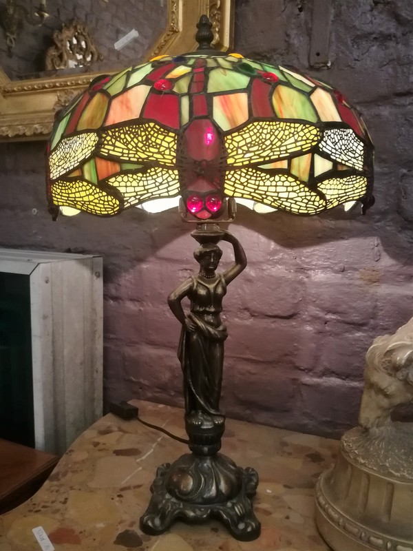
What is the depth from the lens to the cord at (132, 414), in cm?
78.3
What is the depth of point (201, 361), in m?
0.482
